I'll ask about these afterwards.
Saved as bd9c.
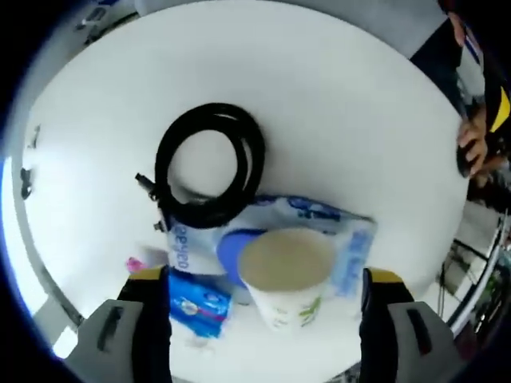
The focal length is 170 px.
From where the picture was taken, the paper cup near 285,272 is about 100 mm away.
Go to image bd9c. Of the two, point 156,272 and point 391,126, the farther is point 391,126.
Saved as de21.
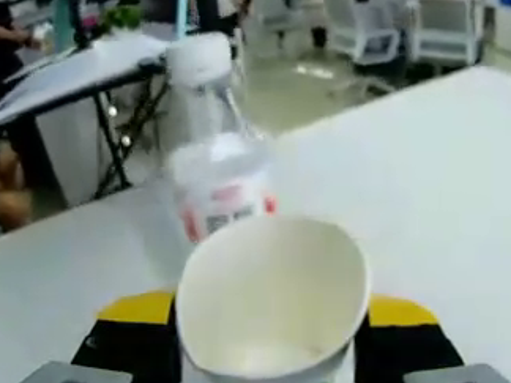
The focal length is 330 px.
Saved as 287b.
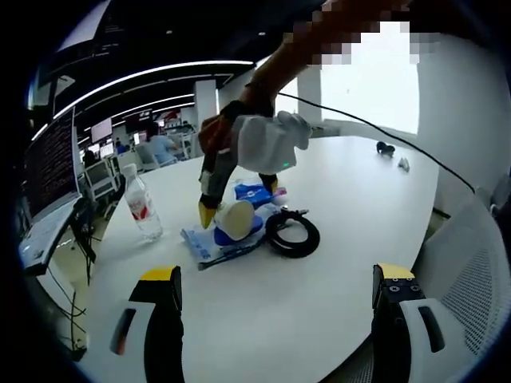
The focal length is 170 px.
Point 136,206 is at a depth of 263 mm.
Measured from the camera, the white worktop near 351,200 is 444 mm away.
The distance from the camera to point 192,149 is 1672 mm.
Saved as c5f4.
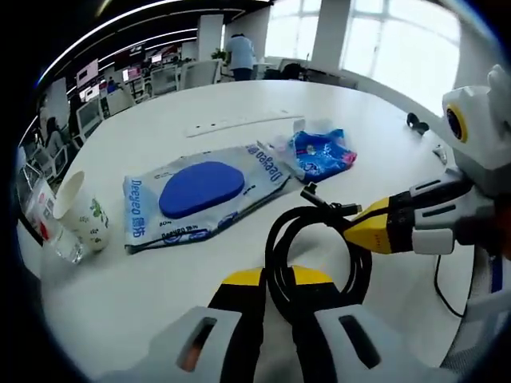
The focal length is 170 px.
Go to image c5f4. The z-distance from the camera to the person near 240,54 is 1966 mm.
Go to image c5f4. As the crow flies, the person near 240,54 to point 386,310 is 3093 mm.
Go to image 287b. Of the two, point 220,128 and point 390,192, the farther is point 390,192.
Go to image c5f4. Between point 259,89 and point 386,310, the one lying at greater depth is point 259,89.
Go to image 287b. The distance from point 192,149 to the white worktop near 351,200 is 1730 mm.
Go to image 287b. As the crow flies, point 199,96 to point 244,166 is 6222 mm.
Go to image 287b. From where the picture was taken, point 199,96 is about 4730 mm away.
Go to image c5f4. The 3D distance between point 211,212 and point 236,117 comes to 284 mm.
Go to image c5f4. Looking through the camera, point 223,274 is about 138 mm away.
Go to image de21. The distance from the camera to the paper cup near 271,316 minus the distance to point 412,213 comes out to -163 mm.
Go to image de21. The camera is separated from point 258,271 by 125 mm.
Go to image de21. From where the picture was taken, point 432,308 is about 200 mm away.
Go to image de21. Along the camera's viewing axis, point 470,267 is 219 mm out.
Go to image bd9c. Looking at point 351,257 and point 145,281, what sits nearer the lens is point 145,281.
